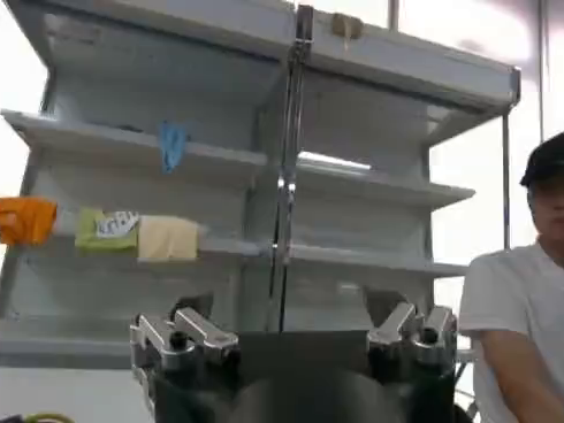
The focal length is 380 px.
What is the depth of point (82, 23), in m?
1.309
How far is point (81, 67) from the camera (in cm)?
160.0
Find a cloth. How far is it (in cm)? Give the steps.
Location: (20, 216)
Endpoints: (19, 197), (19, 244)
Size in the image = 244 − 197 = 47 px
True size ≈ 14.7 cm
Depth = focal length × true size / size in the image = 380 × 14.7 / 47 = 118.9 cm
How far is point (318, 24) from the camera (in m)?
1.356
